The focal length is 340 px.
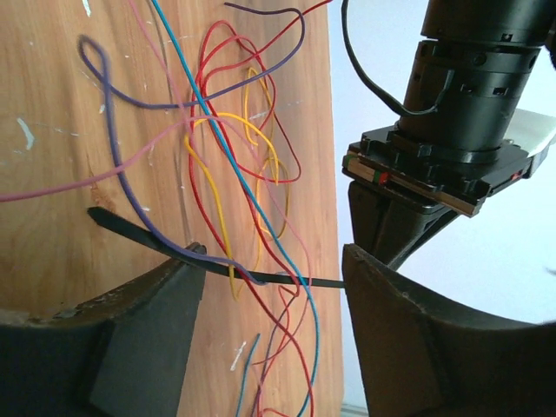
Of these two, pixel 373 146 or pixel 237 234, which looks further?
pixel 237 234

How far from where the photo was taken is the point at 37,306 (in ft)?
0.35

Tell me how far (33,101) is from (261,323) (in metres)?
0.23

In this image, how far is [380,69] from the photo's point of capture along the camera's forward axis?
0.56 m

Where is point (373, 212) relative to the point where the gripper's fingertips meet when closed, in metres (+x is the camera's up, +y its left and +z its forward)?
(0.016, -0.064, 0.050)

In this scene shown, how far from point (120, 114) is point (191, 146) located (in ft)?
0.17

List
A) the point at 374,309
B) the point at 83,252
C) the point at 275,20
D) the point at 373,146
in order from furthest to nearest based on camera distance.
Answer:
1. the point at 275,20
2. the point at 373,146
3. the point at 83,252
4. the point at 374,309

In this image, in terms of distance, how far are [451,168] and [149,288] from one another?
0.15 m

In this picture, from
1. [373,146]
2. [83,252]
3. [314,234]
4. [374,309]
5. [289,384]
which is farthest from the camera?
[314,234]

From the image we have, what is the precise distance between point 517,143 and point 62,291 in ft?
0.87

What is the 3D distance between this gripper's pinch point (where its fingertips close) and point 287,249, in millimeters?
200

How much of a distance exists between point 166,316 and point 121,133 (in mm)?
84

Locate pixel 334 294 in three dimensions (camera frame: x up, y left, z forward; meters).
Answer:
(-0.152, -0.101, 0.585)

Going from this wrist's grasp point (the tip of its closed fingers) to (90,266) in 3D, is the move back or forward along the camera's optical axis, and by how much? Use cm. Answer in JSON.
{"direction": "back", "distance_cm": 2.4}

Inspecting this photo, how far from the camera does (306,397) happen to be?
41.0cm

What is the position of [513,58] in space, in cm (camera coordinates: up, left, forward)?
(6.9, -11.1, 15.5)

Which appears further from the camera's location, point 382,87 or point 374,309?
point 382,87

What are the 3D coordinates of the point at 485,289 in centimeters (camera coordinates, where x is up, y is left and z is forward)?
(-14.5, -36.4, 58.1)

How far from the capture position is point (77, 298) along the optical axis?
0.12m

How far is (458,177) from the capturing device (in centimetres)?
16.6

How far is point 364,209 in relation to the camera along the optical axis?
20.4 centimetres

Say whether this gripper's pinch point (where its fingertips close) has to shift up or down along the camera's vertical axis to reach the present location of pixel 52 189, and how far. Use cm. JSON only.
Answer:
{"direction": "up", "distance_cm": 2.5}

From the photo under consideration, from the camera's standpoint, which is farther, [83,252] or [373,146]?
[373,146]

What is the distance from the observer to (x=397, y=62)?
1.799 ft

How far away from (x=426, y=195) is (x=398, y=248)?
0.03 metres

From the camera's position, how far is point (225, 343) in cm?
22.2

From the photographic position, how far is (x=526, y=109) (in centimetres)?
50.6
